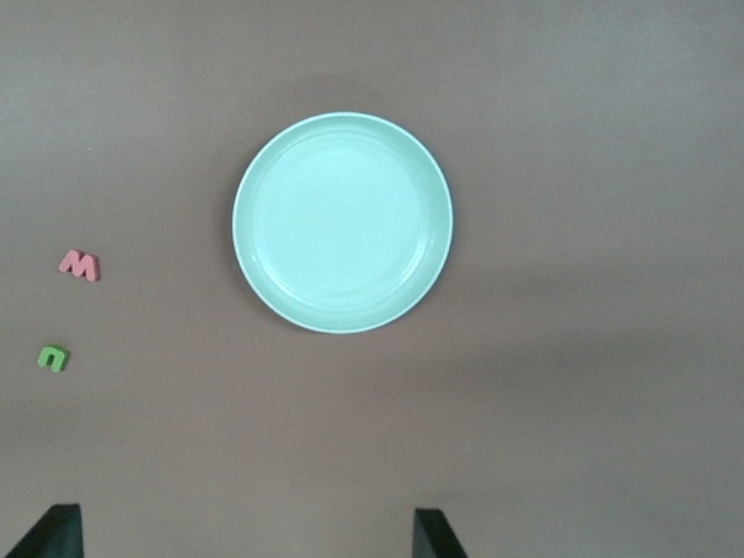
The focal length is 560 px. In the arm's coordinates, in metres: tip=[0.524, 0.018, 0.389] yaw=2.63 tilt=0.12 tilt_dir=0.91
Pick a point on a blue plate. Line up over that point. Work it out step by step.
Blue plate: at (342, 223)
Spot straight below the gripper: (281, 286)
Gap right in the image ≈ 0.058 m
Gap up in the image ≈ 0.060 m
Image right, in the arm's axes = (cos(yaw), sin(yaw)) = (cos(2.63), sin(2.63)) = (-0.872, 0.490)
Image up, in the arm's axes = (-sin(yaw), cos(yaw)) = (-0.490, -0.872)
Move = gap right × image right + gap up × image up = 0.058 × (-0.872, 0.490) + 0.060 × (-0.490, -0.872) = (-0.080, -0.024) m
Goal = tip + move = (0.524, 0.018) + (-0.080, -0.024) = (0.444, -0.006) m
Distance to move = √((-0.080)² + (-0.024)²) = 0.084 m
Lined up to begin with (within 0.02 m)? 0.084 ≥ 0.02, so no
